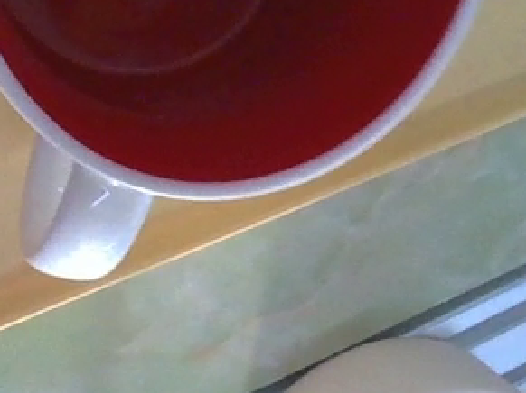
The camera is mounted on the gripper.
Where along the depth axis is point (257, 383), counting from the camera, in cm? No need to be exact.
24 cm or so.
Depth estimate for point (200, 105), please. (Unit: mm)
Roughly 156 mm from the viewpoint.
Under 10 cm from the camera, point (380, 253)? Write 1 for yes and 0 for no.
0
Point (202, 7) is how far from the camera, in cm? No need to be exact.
Its depth is about 18 cm.
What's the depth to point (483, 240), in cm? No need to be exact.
25 cm or so.
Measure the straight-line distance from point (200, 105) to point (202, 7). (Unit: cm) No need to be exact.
roughly 3 cm
